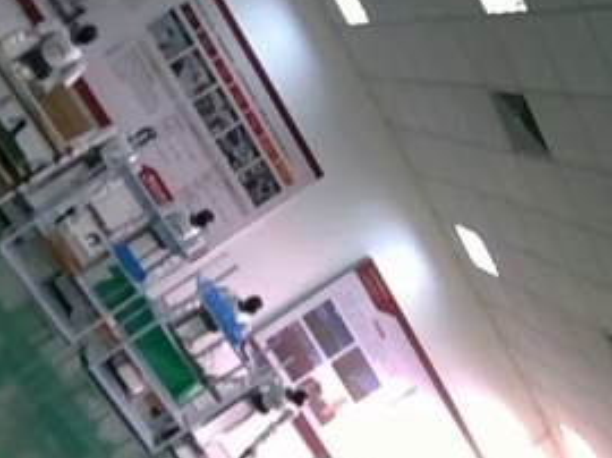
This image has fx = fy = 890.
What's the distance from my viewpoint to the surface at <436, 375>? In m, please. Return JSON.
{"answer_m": 9.08}
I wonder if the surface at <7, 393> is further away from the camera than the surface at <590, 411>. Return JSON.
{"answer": false}
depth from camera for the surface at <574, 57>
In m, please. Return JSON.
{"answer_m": 5.33}
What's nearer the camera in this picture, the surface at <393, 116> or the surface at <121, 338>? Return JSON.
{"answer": "surface at <121, 338>"}
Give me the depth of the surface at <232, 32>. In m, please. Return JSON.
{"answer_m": 8.14}
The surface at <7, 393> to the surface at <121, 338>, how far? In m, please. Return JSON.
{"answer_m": 1.94}
